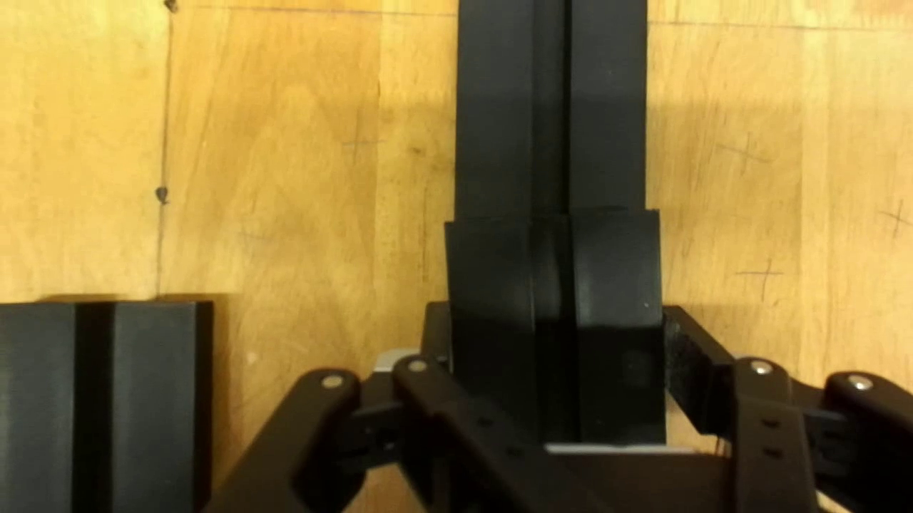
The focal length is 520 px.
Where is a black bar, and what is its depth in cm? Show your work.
Location: (607, 164)
Edge pixels: (570, 105), (646, 106)
Span in the image = sqrt((646 - 570)**2 + (106 - 105)**2) = 76 px
True span ~ 2.4 cm
Depth = focal length * true span / span in the image = 520 * 2.4 / 76 = 16.4 cm
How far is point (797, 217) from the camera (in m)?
0.189
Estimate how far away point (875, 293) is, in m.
0.188
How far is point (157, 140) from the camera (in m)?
0.186
